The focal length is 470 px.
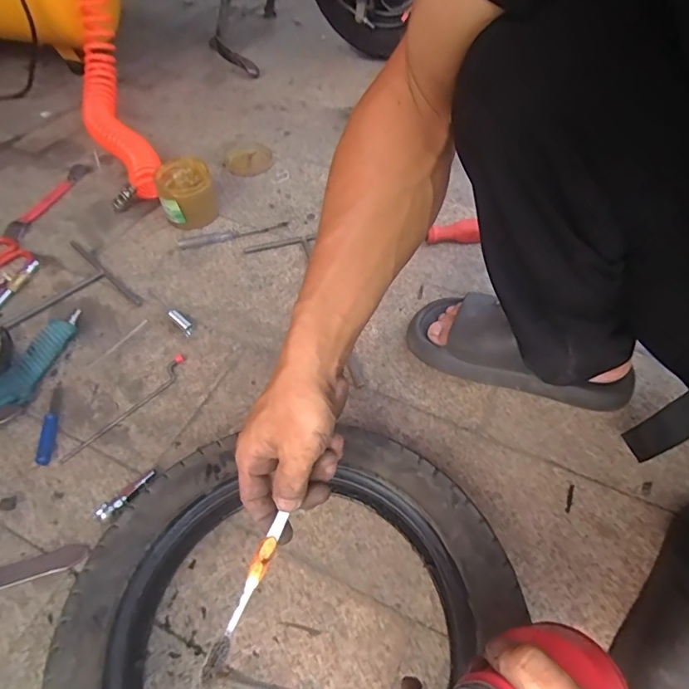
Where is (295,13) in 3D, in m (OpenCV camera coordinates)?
(-0.131, -0.879, 1.261)

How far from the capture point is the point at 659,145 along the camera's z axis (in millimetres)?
227

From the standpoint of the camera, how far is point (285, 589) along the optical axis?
17.00 inches

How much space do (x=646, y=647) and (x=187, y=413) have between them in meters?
0.478

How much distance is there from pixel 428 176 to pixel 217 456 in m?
0.304

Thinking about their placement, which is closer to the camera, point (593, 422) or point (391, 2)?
point (593, 422)

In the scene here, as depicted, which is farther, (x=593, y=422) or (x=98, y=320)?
(x=98, y=320)

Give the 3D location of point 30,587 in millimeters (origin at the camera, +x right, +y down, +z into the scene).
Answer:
(-283, 219, 428)

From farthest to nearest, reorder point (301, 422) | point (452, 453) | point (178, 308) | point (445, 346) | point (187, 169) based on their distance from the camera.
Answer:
point (187, 169)
point (178, 308)
point (445, 346)
point (452, 453)
point (301, 422)

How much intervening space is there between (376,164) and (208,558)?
379 mm

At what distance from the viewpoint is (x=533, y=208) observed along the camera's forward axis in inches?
10.95

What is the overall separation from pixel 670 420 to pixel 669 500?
13.5 centimetres

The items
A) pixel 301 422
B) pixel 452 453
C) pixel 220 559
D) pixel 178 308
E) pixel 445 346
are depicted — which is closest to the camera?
pixel 301 422

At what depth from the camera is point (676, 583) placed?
404mm

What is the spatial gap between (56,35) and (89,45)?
127 millimetres

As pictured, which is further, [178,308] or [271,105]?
[271,105]

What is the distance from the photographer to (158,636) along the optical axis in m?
0.409

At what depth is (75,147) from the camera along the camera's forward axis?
2.861ft

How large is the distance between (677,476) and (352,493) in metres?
0.345

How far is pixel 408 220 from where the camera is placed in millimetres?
350

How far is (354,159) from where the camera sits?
336mm

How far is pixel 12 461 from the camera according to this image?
0.504 metres

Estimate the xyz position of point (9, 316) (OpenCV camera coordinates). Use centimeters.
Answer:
(-43.5, -3.6, 61.7)
